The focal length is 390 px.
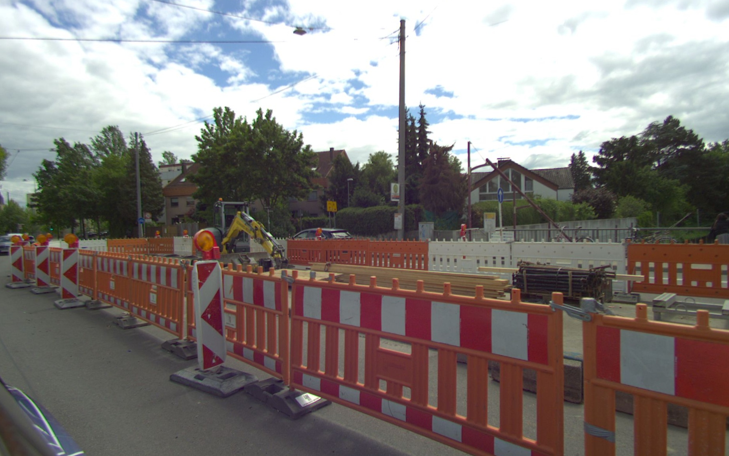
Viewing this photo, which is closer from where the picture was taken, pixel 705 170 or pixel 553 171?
pixel 553 171

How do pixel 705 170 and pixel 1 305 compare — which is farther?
pixel 705 170

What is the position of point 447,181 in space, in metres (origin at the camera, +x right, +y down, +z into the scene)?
(4.66, -2.55, 22.26)

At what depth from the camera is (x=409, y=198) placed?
27915mm

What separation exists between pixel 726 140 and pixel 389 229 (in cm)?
9106

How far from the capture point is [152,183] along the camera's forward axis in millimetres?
51460

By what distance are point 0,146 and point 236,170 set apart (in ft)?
52.7

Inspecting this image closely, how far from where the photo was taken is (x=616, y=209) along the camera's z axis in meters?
39.7

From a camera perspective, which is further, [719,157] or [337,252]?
[719,157]

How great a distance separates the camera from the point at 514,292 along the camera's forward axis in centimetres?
730

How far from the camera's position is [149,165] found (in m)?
51.4

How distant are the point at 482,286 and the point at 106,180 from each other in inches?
2385

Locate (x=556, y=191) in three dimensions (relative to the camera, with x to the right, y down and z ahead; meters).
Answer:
(18.50, -3.46, 38.41)

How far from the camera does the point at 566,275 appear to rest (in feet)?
19.6

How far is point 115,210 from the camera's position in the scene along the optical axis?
5239 cm

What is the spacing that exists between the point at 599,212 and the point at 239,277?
40.1 m

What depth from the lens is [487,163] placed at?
18919mm

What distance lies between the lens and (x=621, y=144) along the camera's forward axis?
5990cm

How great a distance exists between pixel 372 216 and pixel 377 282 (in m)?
14.6

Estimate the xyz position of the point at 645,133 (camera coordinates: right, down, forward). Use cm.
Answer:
(5013, -1640, 7126)

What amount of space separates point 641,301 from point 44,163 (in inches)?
3332

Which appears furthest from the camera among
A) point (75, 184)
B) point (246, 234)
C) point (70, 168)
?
point (70, 168)

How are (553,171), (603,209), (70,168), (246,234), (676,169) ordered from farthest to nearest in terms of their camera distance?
(676,169) > (70,168) > (553,171) > (603,209) > (246,234)
